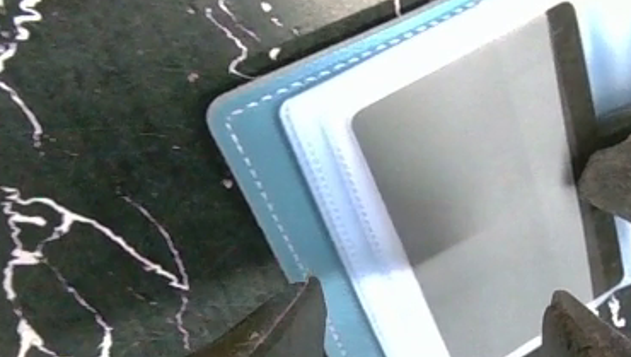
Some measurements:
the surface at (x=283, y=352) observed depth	0.113 meters
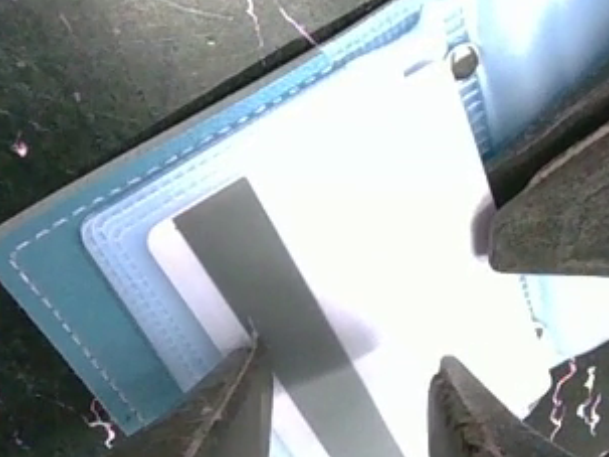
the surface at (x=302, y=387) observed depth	0.154 meters
